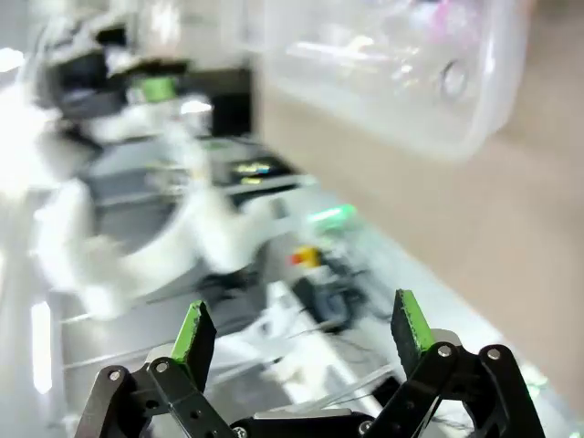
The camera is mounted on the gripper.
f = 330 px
Question: I want to know how far the spot at pixel (505, 357) is from the camera.
a: 0.132 m b: 0.085 m
Answer: b

Question: Estimate how far from the lens the spot at pixel (308, 256) is.
a: 0.484 m b: 2.084 m c: 1.005 m
Answer: c

Question: What's the 3D distance the spot at pixel (448, 274) to the spot at pixel (315, 14)?
a: 0.246 m b: 1.071 m c: 0.513 m
Answer: c

Question: Is the spot at pixel (563, 277) less than 0.46 m out from the lens?
a: No b: Yes
Answer: b

Question: need distance the spot at pixel (174, 307) to the spot at pixel (563, 277)
a: 2.969 m b: 6.518 m
Answer: a

Question: Given the spot at pixel (378, 355) and the spot at pixel (448, 274), return the one farther from the camera.
a: the spot at pixel (378, 355) b: the spot at pixel (448, 274)
Answer: a

Question: Less than 1 m between the lens and the spot at pixel (174, 307)?
a: Yes b: No
Answer: b

